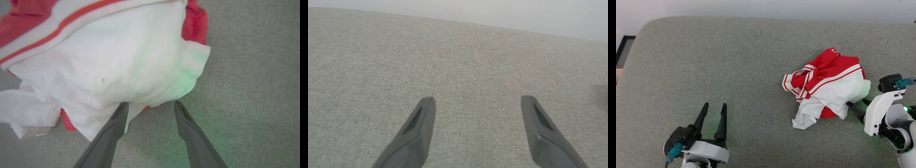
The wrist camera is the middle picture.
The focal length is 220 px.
How far off is the spot at (x=370, y=7) from whoever took this picture?
1. 549 mm 2. 1057 mm
Answer: 1
How far off is the spot at (x=501, y=146) from whoever took this picture?
1. 111 mm 2. 180 mm 3. 291 mm 4. 470 mm
Answer: 2
How far off is the spot at (x=491, y=160) from whoever took this picture?
1. 99 mm 2. 171 mm
Answer: 2
How far off is the spot at (x=427, y=43) from whoever took this picture?
1. 300 mm 2. 195 mm 3. 710 mm 4. 461 mm
Answer: 1
How far off is the spot at (x=523, y=69) from whoever took this picture?
1. 186 mm 2. 261 mm 3. 517 mm 4. 367 mm
Answer: 2
How far off is the spot at (x=340, y=81) from whoever took this picture?
1. 228 mm 2. 452 mm
Answer: 1
what's the real distance the spot at (x=501, y=146) to the spot at (x=427, y=43)
1. 326 mm 2. 180 mm 3. 590 mm
Answer: 2
